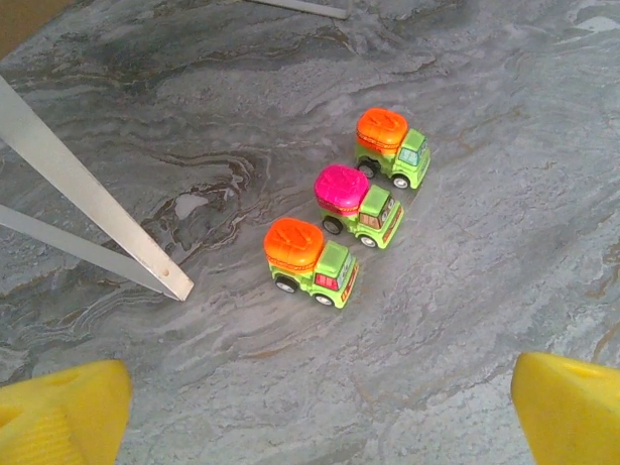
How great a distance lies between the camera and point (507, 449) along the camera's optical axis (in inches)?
7.16

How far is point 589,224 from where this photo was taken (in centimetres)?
23.6

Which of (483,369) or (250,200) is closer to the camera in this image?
(483,369)

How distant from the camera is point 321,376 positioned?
20.3 cm

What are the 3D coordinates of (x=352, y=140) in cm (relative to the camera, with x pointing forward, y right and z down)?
(28.1, 3.0, -6.5)

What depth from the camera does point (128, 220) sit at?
16.2 cm

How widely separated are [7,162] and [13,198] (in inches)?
1.47

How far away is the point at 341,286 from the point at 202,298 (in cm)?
8.2

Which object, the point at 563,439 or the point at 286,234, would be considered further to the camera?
the point at 286,234

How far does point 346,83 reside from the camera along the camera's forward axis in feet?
1.019

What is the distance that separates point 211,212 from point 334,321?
107 mm

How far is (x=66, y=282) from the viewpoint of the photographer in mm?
239

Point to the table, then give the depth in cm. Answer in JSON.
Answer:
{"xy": [488, 291], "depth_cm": 22.0}

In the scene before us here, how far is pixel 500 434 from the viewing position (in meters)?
0.185

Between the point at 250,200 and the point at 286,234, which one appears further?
the point at 250,200

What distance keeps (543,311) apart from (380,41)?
247mm

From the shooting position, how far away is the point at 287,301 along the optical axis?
0.224 meters

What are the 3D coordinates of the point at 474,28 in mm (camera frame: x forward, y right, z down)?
(334, 141, -174)
